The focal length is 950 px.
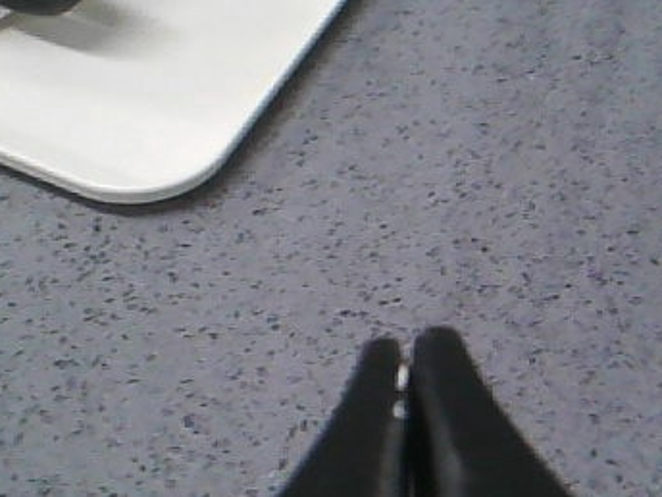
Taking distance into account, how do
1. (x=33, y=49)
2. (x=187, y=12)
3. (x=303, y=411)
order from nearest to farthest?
(x=303, y=411)
(x=33, y=49)
(x=187, y=12)

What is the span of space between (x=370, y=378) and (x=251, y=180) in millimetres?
240

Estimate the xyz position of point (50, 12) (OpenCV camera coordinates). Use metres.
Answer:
(-0.103, -0.087, 0.354)

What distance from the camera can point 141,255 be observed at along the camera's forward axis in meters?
0.312

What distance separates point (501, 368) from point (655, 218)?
95 mm

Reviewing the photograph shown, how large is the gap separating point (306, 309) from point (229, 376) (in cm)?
3.3

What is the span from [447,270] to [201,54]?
0.135m

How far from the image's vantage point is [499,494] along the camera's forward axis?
0.260 feet

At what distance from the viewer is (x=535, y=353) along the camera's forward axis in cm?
30.1

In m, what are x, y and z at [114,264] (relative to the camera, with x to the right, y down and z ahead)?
(-0.068, 0.005, 0.308)

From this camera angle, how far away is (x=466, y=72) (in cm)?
38.8

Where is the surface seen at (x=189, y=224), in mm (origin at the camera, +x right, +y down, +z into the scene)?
(-47, -8, 322)

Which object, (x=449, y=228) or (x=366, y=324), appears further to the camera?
(x=449, y=228)

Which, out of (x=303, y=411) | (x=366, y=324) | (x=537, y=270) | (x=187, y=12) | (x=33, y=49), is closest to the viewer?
(x=303, y=411)

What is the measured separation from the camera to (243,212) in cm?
32.7

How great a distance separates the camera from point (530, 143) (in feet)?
1.190

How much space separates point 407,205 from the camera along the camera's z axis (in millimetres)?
336

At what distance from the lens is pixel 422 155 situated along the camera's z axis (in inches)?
13.90

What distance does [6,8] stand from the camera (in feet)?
1.197

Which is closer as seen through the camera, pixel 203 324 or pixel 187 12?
pixel 203 324

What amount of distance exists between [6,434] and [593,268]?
0.190m

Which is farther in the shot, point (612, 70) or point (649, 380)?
point (612, 70)

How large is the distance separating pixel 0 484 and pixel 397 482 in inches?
7.98
